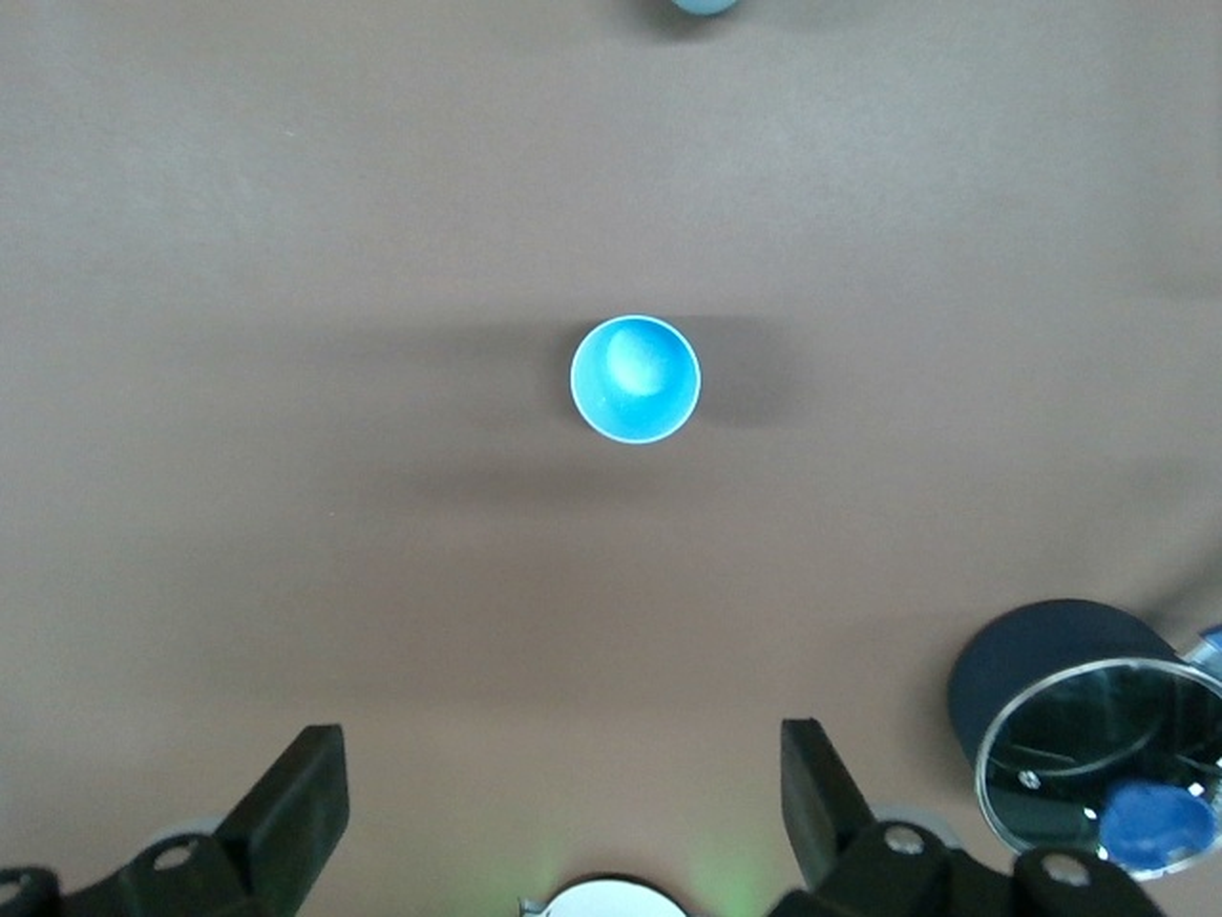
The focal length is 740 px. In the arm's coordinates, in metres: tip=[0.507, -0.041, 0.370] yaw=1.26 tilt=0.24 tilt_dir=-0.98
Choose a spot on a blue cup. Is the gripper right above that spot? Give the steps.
Blue cup: at (634, 381)
Spot straight below the gripper: (667, 409)
Error right in the image ~ -0.024 m
Error up in the image ~ 0.010 m
Image right, in the arm's axes = (cos(yaw), sin(yaw)) = (cos(1.26), sin(1.26)) = (0.306, 0.952)
Image up, in the arm's axes = (-sin(yaw), cos(yaw)) = (-0.952, 0.306)
Move = error right * image right + error up * image up = -0.024 * (0.306, 0.952) + 0.010 * (-0.952, 0.306) = (-0.017, -0.020) m
New position = tip + move = (0.507, -0.041) + (-0.017, -0.020) = (0.490, -0.061) m
Length of the move = sqrt((-0.017)**2 + (-0.020)**2) = 0.026 m
Lined up (within 0.02 m)? 0.026 >= 0.02, so no
